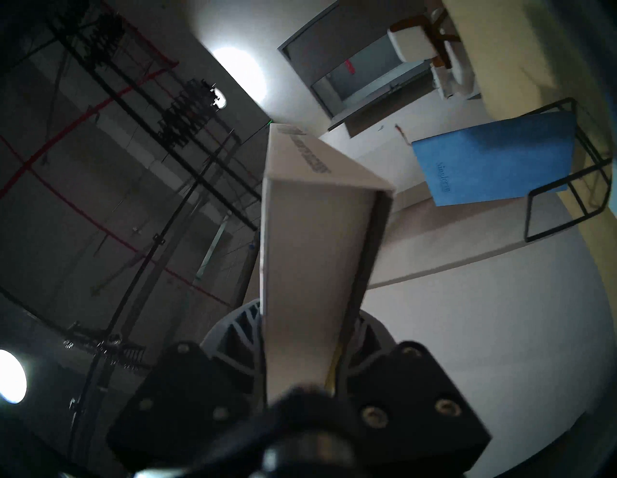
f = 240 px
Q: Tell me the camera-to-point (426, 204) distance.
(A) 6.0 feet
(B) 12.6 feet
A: A
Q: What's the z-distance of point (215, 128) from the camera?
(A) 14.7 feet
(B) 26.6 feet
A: A
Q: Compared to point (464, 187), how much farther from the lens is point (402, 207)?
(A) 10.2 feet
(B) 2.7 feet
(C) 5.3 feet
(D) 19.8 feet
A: C
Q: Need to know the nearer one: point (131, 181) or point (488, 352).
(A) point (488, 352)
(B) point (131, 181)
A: A
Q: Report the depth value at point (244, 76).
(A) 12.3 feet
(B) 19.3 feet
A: A
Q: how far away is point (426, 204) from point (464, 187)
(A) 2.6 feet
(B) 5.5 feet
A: B
